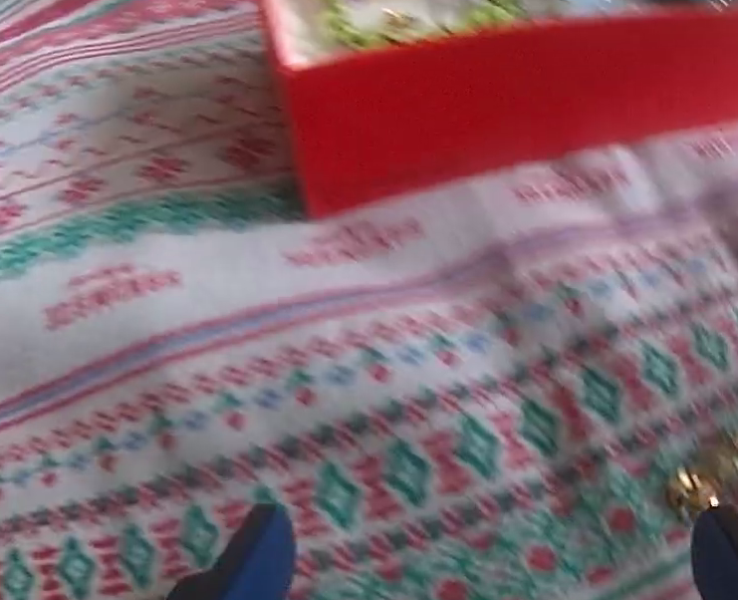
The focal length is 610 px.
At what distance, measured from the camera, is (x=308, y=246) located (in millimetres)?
177

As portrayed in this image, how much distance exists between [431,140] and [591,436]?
0.091 m

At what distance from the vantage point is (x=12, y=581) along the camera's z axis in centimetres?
12.9

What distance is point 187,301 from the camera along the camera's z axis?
159 millimetres

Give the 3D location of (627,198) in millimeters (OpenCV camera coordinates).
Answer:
(81, -34, 182)

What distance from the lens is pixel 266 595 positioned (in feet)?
0.307

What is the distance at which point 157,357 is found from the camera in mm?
152

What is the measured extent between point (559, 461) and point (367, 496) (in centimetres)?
4.8

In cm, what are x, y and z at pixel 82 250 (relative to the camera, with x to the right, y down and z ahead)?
(-8.4, -1.6, 16.4)

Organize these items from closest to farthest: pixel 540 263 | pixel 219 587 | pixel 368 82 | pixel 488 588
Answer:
pixel 219 587, pixel 488 588, pixel 368 82, pixel 540 263

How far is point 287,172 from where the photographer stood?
0.192 metres

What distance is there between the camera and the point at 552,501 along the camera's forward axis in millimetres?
135

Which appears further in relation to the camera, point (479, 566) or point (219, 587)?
point (479, 566)

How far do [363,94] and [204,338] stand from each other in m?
0.072

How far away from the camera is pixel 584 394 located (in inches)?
5.83

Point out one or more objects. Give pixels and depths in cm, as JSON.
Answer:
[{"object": "red box", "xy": [544, 109], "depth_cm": 16.8}]

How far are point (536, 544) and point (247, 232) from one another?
0.116 meters
